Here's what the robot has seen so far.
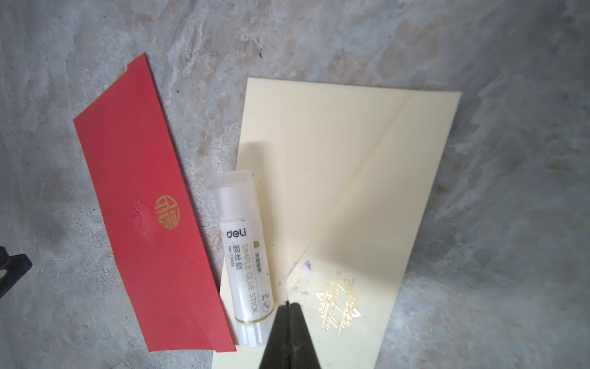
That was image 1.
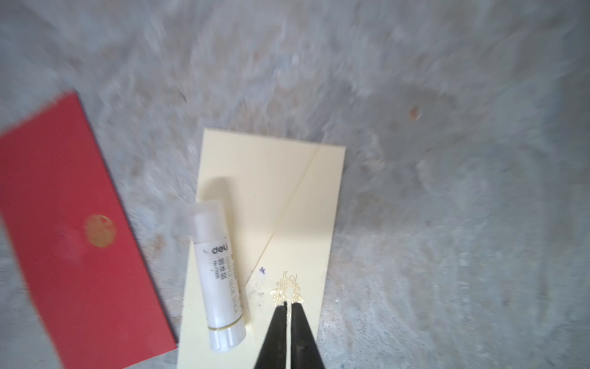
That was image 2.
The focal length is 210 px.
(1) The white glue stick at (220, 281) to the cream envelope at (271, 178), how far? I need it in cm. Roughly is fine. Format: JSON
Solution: {"result_cm": 8}
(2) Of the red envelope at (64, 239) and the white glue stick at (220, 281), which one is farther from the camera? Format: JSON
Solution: {"result": "red envelope"}
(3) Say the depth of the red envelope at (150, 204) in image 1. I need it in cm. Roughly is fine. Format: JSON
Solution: {"result_cm": 17}
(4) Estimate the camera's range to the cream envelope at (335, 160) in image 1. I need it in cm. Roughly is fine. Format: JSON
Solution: {"result_cm": 11}
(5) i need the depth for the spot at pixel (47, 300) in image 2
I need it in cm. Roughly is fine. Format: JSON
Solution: {"result_cm": 19}
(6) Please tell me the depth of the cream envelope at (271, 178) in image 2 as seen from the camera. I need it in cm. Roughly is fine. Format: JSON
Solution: {"result_cm": 16}
